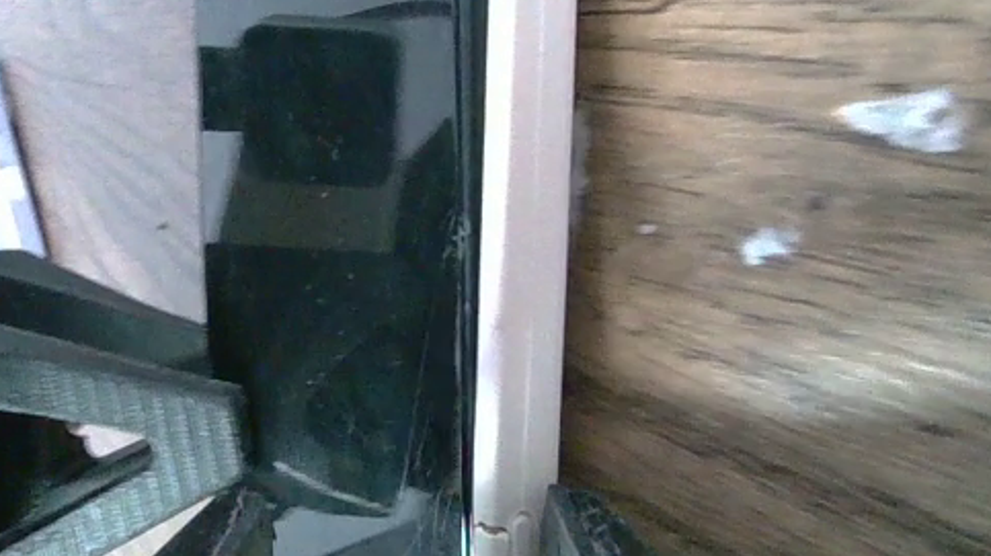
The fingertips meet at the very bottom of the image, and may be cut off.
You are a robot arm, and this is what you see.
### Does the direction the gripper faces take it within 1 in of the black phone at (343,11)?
nope

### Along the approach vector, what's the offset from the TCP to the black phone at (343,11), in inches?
Estimated 1.5 in.

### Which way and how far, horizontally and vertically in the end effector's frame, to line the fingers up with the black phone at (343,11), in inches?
You'd move 0.3 in left and 2.2 in up.

